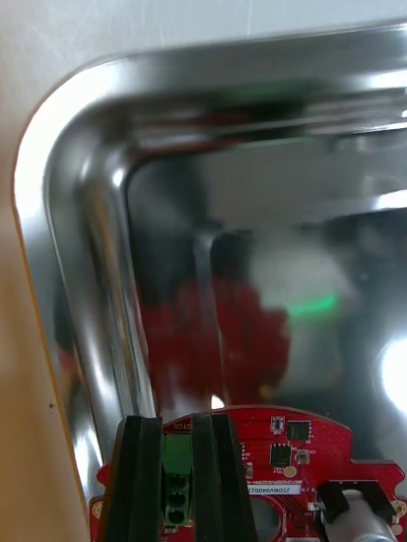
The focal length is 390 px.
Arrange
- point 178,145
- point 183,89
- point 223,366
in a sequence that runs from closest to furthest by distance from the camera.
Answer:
1. point 183,89
2. point 178,145
3. point 223,366

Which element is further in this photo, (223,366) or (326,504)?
(223,366)

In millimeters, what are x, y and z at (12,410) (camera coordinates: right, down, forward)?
(-82, 60, 165)

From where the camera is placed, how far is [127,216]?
141mm

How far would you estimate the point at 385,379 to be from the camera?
172mm

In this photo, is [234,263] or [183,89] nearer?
[183,89]

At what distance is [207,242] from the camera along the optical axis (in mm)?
146

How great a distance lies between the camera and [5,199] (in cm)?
13.7

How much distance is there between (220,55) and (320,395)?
0.14 metres

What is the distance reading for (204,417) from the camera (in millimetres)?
103

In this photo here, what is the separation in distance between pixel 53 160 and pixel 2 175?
0.141 ft

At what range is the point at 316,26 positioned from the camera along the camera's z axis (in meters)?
0.13

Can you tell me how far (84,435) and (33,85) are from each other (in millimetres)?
123

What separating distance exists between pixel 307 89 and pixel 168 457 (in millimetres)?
110

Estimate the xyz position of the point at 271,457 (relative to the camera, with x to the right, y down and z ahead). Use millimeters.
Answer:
(18, 51, 109)

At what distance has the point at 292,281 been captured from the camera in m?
0.15

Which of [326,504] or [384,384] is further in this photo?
[384,384]

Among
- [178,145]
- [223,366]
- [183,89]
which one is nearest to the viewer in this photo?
[183,89]

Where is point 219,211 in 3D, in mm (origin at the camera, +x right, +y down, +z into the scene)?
(6, -22, 143)

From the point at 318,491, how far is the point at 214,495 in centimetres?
4.7

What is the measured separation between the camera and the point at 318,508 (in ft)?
0.37

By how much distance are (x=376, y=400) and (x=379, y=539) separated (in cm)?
8.4

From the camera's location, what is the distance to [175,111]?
0.383 ft
